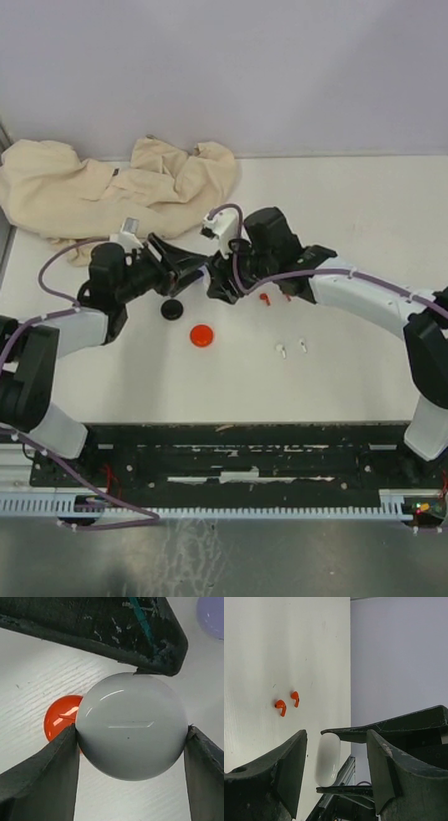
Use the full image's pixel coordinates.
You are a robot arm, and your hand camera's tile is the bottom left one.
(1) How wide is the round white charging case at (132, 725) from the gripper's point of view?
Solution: ~1.9 inches
